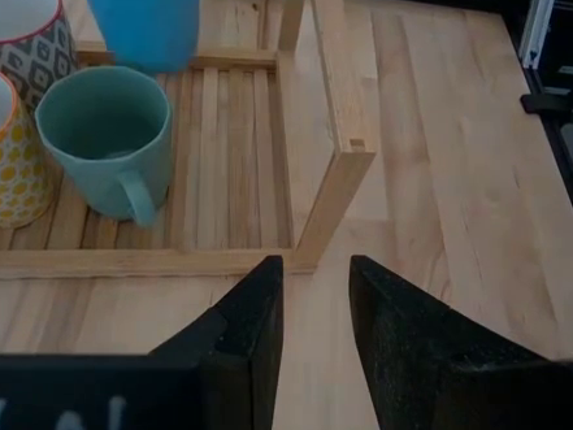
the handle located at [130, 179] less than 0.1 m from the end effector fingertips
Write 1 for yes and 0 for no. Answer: 0
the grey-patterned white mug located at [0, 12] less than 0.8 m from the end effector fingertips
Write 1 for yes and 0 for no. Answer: 1
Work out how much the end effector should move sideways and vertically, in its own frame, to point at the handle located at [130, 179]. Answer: 0.114 m left and 0.024 m down
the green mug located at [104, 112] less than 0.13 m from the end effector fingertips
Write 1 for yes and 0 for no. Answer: 0
